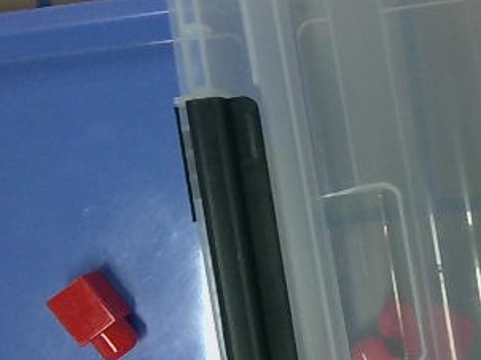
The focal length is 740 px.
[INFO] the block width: 4.0 cm
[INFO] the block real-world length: 5.9 cm
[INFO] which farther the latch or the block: the block
